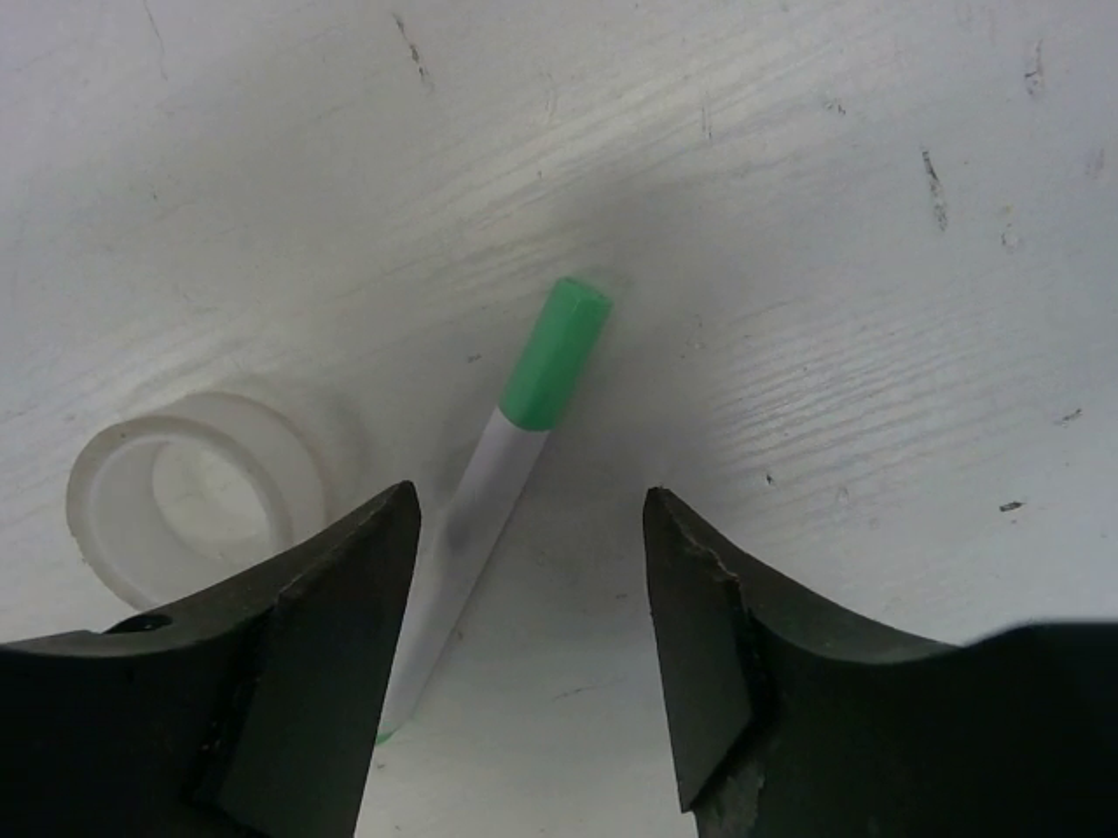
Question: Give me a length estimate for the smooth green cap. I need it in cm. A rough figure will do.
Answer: 3 cm

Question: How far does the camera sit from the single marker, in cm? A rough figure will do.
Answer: 15 cm

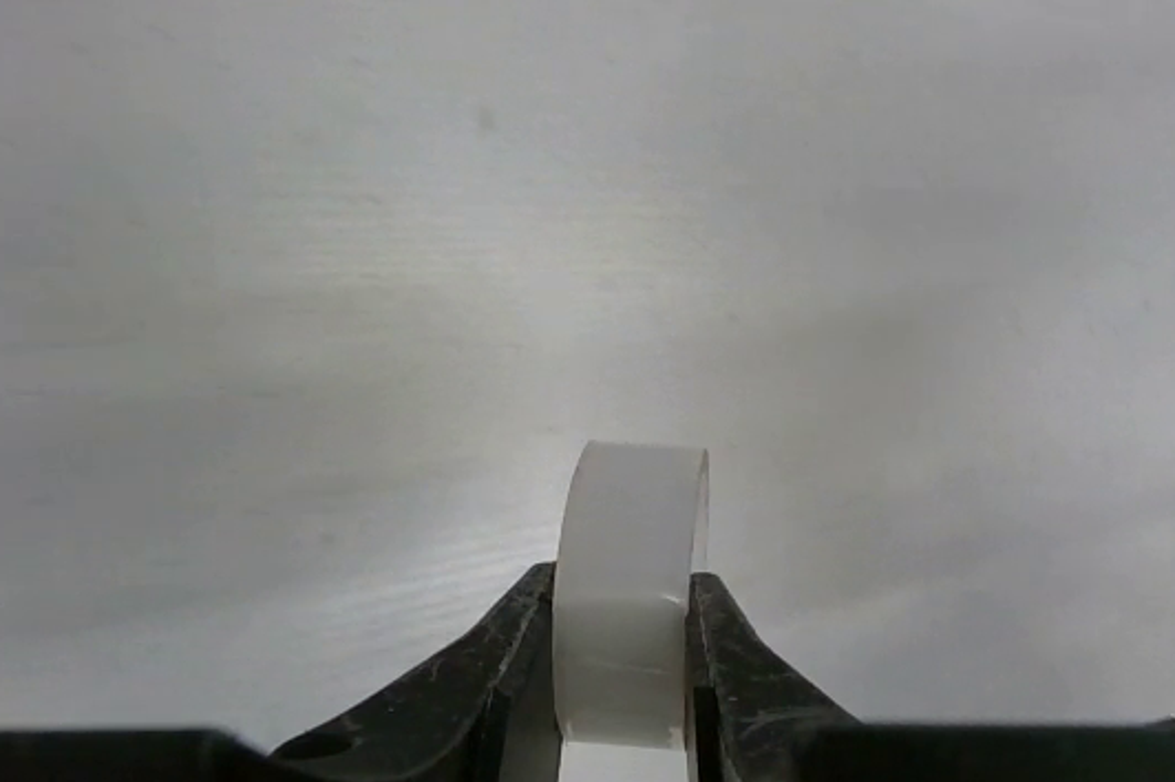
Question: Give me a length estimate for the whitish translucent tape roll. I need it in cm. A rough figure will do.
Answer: 5 cm

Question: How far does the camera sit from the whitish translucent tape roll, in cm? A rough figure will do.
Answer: 14 cm

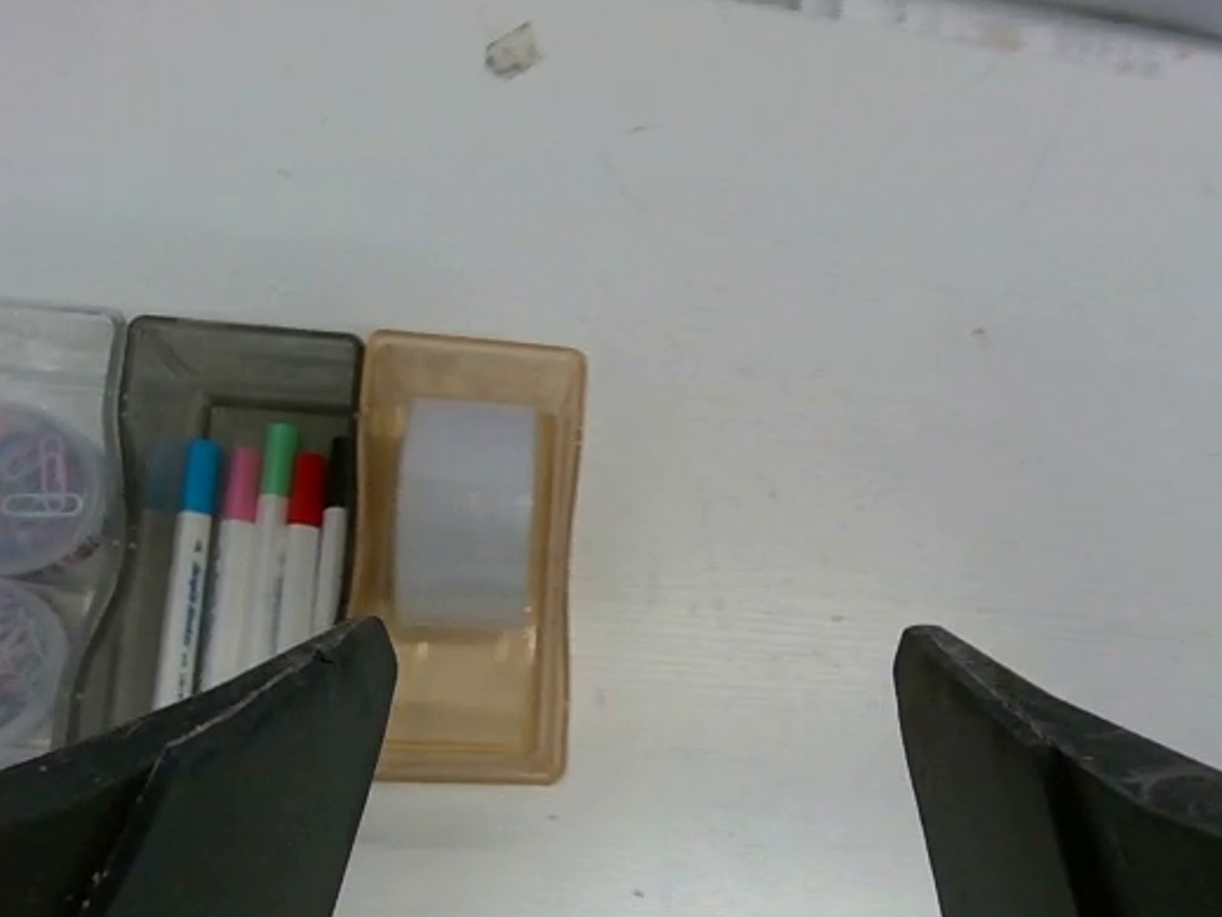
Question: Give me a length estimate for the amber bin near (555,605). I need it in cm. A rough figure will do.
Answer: 17 cm

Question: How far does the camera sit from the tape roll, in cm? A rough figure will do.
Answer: 31 cm

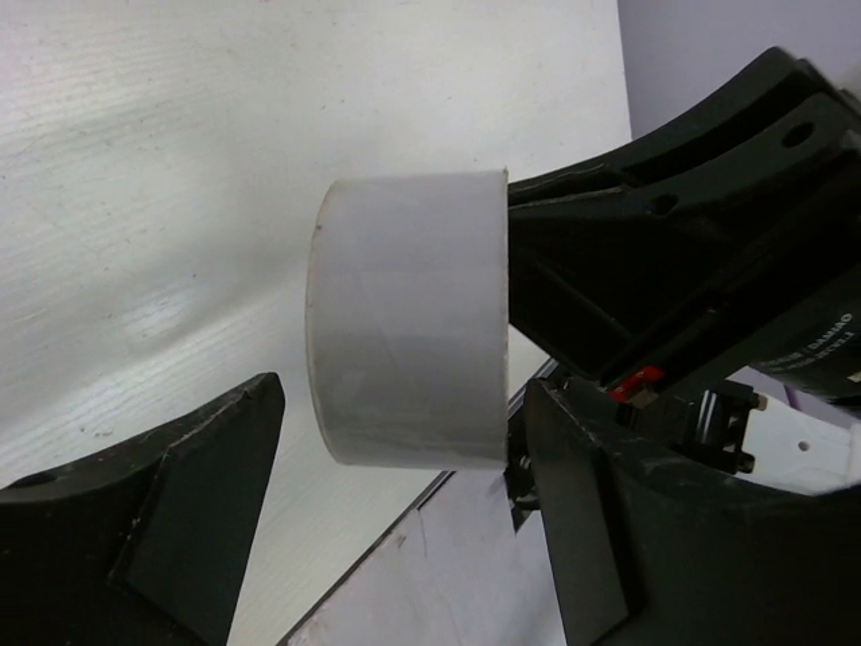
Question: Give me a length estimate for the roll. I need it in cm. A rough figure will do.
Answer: 8 cm

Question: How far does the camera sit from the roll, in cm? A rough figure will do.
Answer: 12 cm

